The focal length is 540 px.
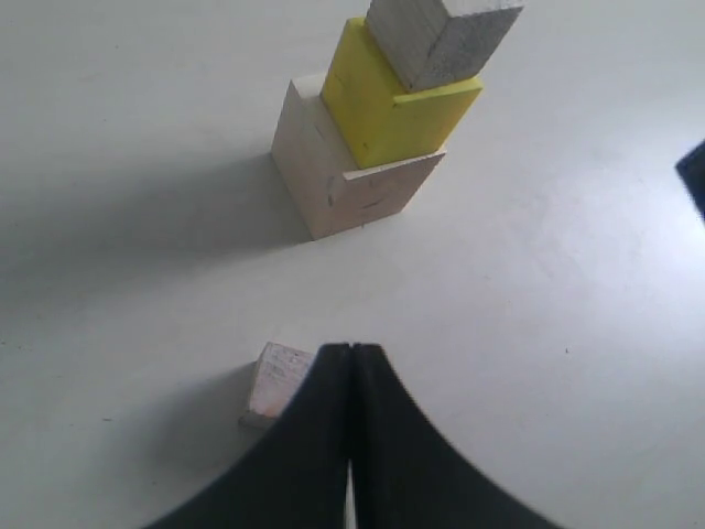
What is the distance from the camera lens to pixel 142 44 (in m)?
0.421

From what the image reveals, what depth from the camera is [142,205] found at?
0.361 meters

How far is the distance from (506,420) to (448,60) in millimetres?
241

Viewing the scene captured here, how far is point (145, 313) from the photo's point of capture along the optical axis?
0.330 meters

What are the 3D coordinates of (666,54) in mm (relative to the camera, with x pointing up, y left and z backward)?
(221, -377, -654)

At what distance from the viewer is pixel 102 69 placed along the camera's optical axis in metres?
0.400

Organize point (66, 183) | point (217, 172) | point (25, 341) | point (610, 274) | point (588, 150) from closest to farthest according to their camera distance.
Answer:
point (25, 341)
point (66, 183)
point (217, 172)
point (610, 274)
point (588, 150)

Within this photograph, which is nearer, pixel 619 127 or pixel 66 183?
pixel 66 183

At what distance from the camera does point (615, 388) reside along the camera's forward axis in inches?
16.20

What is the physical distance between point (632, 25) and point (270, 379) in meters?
0.625

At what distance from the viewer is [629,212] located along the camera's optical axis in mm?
507

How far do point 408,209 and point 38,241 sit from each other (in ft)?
0.836

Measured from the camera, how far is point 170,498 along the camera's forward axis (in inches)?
11.42

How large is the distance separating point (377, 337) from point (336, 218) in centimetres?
8.6

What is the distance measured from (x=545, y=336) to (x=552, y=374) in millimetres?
28

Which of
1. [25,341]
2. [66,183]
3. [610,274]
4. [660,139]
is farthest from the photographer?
[660,139]

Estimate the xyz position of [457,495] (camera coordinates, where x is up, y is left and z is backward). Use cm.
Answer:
(-3.0, -1.3, -6.5)

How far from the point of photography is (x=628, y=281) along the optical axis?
0.466 meters

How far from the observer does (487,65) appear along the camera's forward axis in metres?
0.541

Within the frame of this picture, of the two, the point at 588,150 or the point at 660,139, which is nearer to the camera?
the point at 588,150

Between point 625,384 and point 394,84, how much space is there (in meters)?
0.297

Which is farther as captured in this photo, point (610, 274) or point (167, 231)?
point (610, 274)

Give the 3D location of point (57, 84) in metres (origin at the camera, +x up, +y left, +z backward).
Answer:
(0.109, 0.205, -0.383)
